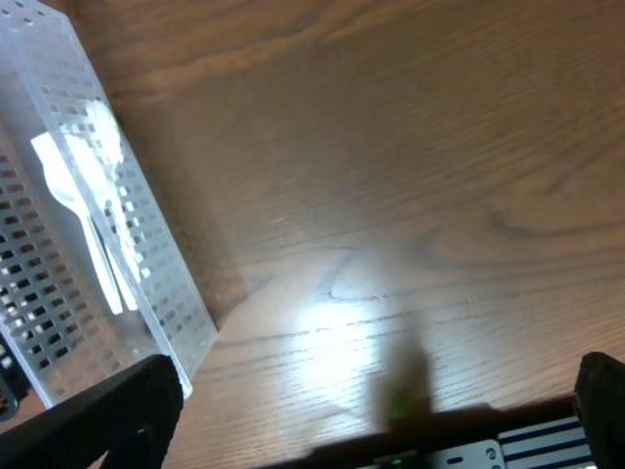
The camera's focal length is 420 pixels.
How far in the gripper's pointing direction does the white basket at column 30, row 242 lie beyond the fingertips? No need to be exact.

26 centimeters.

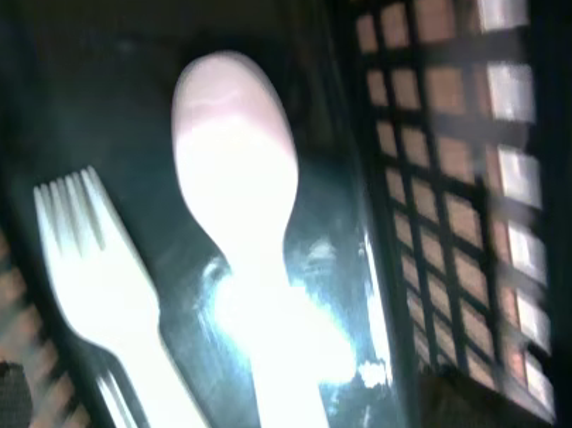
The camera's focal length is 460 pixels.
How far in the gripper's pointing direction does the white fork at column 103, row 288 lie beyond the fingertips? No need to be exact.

5 centimeters.

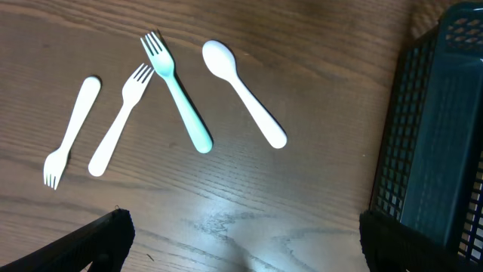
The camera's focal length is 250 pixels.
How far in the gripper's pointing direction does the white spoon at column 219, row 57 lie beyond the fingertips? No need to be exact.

24 centimeters.

